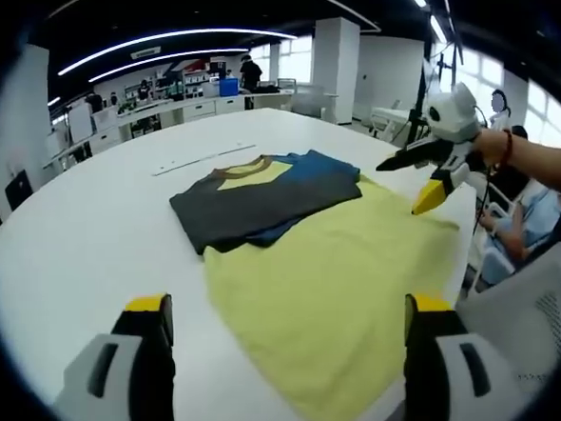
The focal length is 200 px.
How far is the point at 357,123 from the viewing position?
439.0 centimetres

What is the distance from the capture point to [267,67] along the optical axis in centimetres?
544.3

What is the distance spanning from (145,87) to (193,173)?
228.00 inches

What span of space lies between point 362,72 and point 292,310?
217.27 inches

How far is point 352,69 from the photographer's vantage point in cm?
344.1

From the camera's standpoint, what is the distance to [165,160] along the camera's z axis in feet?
1.574

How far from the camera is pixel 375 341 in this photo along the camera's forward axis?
14.6 cm

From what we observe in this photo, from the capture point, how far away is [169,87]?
4.211m

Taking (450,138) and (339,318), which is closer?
(339,318)

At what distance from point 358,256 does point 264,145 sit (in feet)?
1.397

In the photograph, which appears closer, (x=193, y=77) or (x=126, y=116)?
(x=126, y=116)

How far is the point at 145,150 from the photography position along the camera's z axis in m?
0.571

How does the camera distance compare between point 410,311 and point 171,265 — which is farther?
point 171,265

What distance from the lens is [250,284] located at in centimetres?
20.0

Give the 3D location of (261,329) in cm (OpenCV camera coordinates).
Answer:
(-1.9, 10.9, 16.1)

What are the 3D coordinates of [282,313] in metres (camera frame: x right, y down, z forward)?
(0.002, 0.099, 0.175)

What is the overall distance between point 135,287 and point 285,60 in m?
6.845

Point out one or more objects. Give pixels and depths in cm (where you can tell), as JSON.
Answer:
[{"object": "yellow template", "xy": [330, 284], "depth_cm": 20.2}, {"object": "white counter", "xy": [87, 236]}, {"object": "garment", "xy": [259, 198], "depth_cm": 32.1}]
